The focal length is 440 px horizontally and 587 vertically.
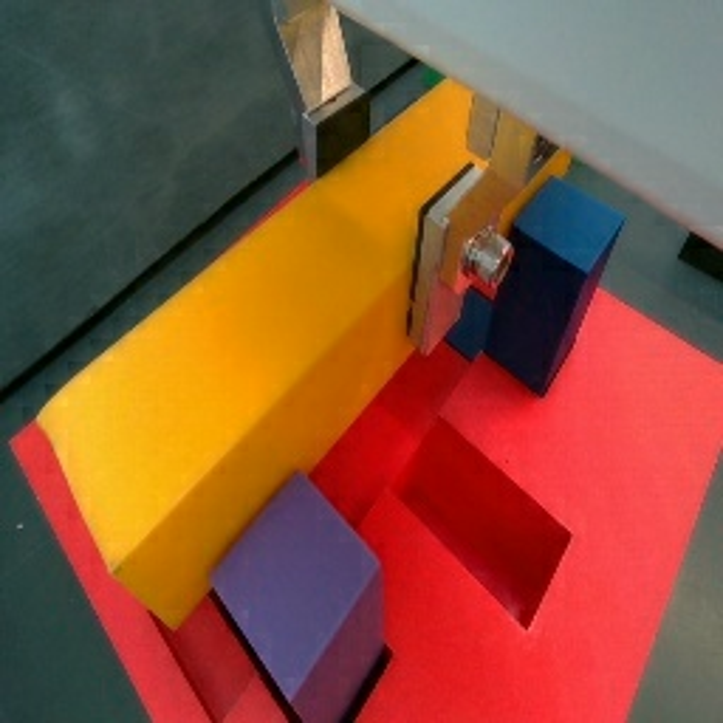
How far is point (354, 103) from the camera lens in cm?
13.1

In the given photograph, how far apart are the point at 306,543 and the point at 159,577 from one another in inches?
1.27

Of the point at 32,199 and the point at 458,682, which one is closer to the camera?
the point at 458,682

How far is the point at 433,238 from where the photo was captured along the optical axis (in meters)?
0.11

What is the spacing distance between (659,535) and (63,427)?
0.630 feet

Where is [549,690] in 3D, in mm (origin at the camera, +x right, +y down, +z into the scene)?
(63, 79, 141)

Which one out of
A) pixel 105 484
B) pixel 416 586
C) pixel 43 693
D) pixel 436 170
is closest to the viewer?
pixel 105 484

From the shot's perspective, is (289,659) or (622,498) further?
(622,498)

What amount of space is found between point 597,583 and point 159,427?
0.15m

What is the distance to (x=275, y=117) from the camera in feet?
1.19

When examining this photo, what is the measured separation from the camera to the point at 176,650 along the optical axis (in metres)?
0.16

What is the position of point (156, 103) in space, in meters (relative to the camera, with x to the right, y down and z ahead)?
(-0.140, -0.141, 0.314)

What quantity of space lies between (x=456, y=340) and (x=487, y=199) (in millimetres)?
119

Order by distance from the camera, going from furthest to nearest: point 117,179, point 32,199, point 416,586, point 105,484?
point 117,179 → point 32,199 → point 416,586 → point 105,484

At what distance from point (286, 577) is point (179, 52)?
0.32 metres

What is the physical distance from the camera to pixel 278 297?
110mm

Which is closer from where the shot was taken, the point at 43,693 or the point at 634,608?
the point at 634,608

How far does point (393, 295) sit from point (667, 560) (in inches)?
5.09

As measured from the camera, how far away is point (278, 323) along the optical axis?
0.11 metres

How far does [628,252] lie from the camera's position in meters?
0.31

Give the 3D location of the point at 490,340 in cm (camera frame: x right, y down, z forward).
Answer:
(6.1, -0.8, 19.8)

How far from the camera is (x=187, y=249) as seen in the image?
329 mm

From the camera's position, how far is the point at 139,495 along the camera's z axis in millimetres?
86
